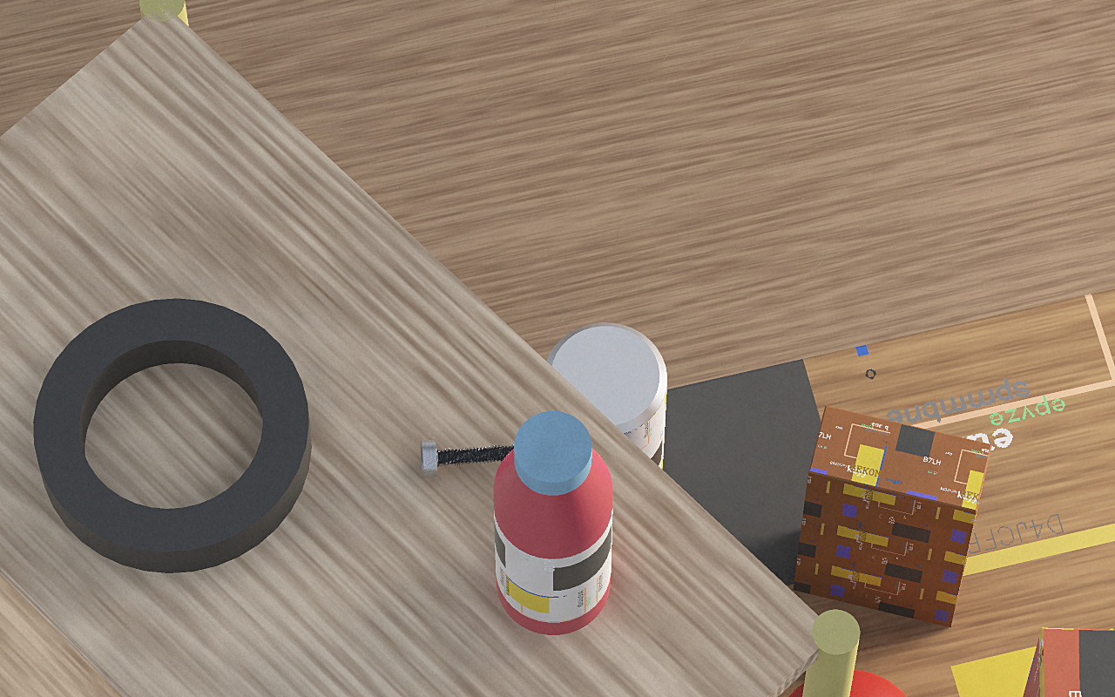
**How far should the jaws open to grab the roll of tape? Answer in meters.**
Roughly 0.11 m.

